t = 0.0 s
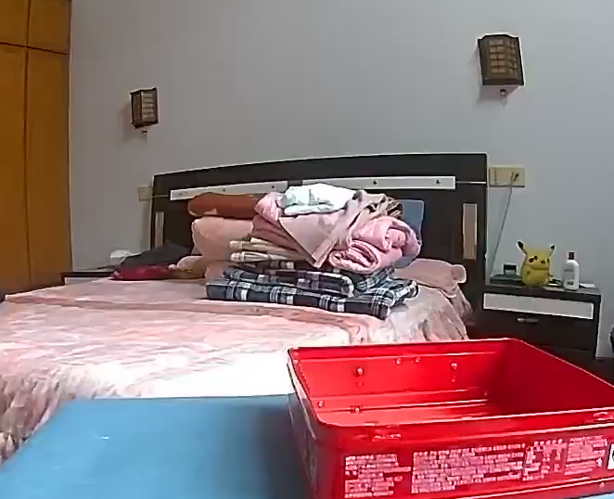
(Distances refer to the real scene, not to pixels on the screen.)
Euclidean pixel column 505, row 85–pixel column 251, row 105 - 138 cm.
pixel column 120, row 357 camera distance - 98 cm.
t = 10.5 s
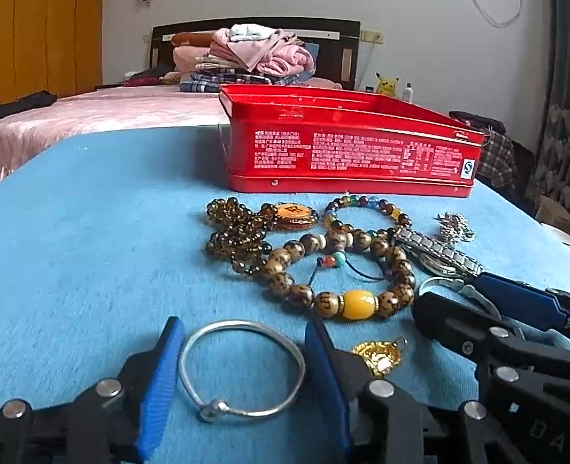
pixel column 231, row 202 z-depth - 20 cm.
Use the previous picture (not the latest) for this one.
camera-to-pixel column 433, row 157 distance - 267 cm.
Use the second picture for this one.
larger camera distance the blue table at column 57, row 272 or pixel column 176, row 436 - The blue table at column 57, row 272.
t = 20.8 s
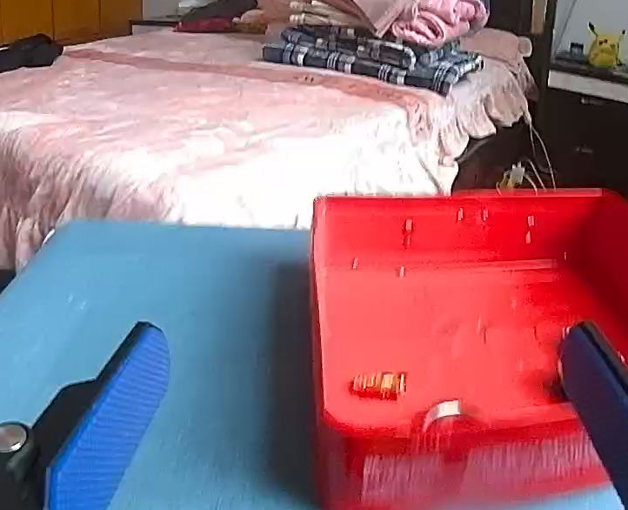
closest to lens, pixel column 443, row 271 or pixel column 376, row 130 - Pixel column 443, row 271.
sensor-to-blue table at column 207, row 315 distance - 37 cm.
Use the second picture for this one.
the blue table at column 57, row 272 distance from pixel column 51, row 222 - 7 cm.
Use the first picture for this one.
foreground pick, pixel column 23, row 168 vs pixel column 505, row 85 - Pixel column 505, row 85.
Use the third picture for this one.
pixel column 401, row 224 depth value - 40 cm.
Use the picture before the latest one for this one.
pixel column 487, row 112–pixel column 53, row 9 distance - 402 cm.
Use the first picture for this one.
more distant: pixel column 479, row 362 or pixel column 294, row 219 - Pixel column 294, row 219.
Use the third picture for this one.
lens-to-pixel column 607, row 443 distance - 8 cm.
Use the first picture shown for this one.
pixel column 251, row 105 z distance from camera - 316 cm.
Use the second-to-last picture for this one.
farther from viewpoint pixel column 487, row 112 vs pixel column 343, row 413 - Pixel column 487, row 112.
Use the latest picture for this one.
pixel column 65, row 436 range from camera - 8 cm.
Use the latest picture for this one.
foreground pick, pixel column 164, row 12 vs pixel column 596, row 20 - Pixel column 596, row 20.
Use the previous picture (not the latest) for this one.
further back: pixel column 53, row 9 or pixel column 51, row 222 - Pixel column 53, row 9.
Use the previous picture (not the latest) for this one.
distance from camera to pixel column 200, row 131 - 44 cm.
